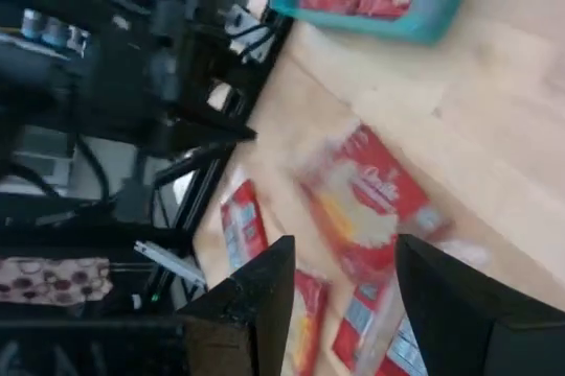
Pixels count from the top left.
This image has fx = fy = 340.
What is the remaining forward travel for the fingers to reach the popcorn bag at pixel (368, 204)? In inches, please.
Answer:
9.6 inches more.
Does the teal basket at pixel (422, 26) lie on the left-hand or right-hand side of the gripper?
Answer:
Pretty sure it's right.
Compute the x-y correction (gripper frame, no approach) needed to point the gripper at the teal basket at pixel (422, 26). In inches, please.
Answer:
Go 3.7 inches right and 3.5 inches up.
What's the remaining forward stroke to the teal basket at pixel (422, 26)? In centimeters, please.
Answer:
25.3 centimeters forward.
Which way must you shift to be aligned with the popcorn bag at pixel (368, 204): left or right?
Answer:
Right, as far as I can tell.
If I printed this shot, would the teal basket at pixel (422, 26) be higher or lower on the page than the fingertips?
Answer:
The teal basket at pixel (422, 26) is higher in the shot.
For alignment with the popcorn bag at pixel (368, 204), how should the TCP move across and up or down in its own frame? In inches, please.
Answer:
Move 2.1 inches right and 3.5 inches down.
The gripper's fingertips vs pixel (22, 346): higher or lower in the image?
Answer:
The gripper's fingertips are higher in the image.
